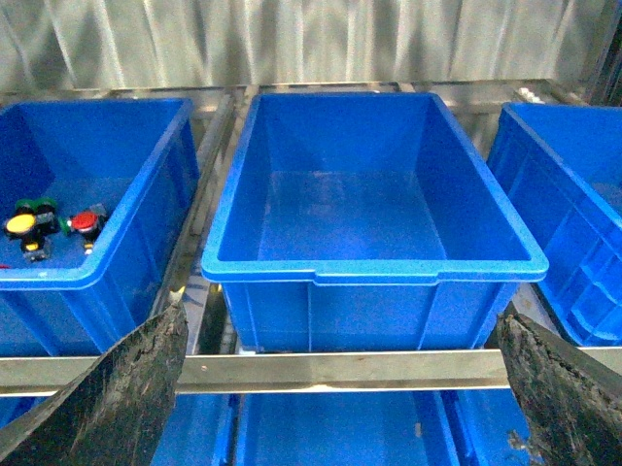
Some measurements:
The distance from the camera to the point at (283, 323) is 445 millimeters.
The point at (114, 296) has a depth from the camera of 421 millimeters.
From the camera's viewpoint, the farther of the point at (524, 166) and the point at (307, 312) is the point at (524, 166).
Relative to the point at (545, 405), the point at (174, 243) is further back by 541 millimeters.
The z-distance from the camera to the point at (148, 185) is 496 millimeters.
